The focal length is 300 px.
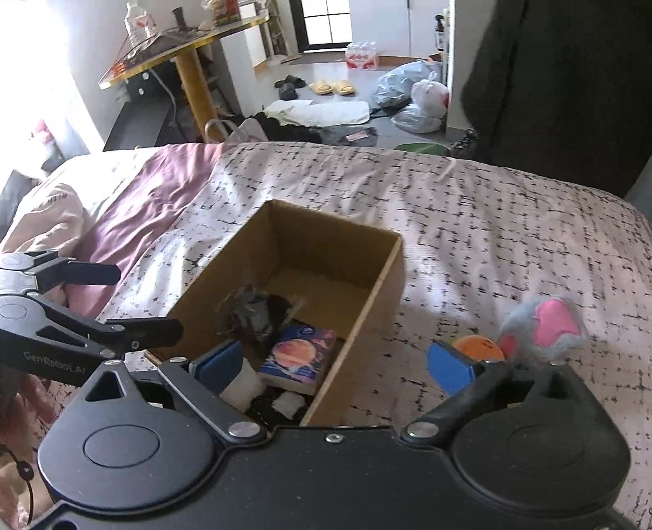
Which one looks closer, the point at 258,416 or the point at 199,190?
the point at 258,416

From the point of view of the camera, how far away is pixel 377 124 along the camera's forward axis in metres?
1.472

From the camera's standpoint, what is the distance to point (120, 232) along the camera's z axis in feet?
1.637

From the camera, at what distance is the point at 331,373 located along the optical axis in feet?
0.641

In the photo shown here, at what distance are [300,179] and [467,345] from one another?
374mm

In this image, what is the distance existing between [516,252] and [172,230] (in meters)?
0.550

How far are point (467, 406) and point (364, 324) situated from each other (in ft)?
0.520

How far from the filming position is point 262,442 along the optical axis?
2.08 inches

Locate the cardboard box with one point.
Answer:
(355,326)

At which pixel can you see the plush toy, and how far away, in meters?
(546, 326), 0.233 meters

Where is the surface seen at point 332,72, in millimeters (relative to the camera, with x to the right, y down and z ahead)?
(-10, -1620, 2110)

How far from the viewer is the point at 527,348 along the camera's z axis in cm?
24.4

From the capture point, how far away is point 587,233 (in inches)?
13.73

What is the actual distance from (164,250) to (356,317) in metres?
0.340

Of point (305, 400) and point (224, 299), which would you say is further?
point (224, 299)

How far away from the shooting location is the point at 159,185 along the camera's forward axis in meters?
0.570

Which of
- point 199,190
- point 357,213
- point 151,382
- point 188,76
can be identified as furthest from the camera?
point 188,76

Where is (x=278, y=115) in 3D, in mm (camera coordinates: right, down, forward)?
(-332, -920, 1625)

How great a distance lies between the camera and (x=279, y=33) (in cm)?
237.6

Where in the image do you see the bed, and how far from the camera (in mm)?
(509, 211), 410 mm
